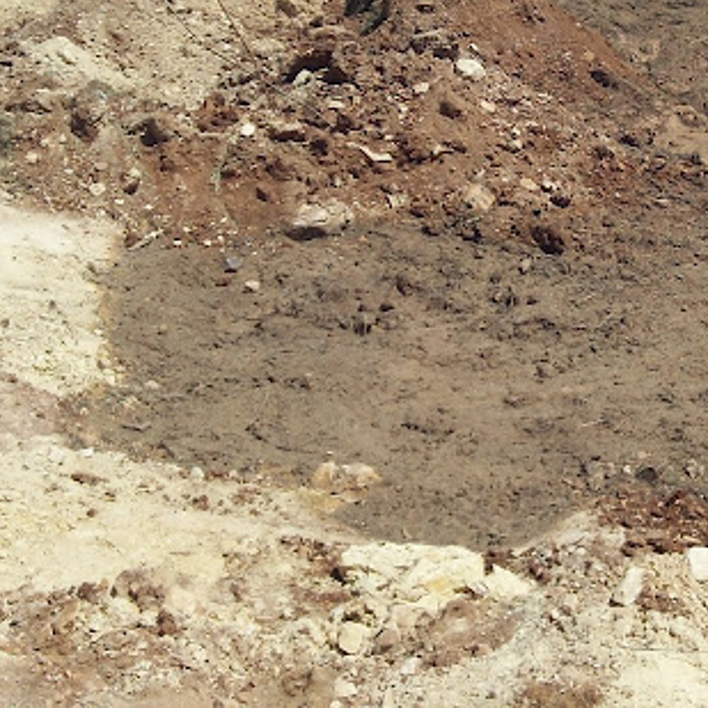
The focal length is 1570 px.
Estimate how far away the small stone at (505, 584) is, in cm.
582.4
